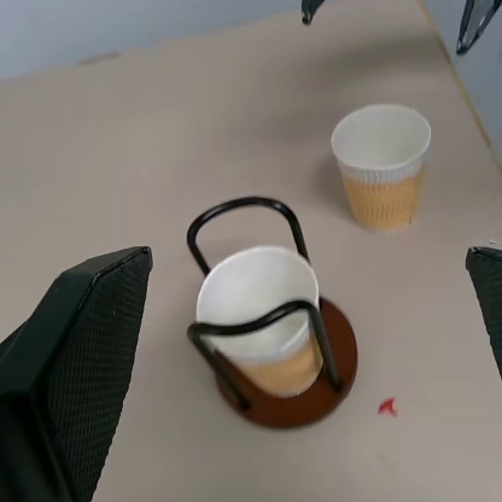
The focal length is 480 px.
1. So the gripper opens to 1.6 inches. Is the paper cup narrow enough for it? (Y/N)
N
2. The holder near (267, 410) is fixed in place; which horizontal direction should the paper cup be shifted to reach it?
left
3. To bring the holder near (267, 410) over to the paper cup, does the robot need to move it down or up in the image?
up
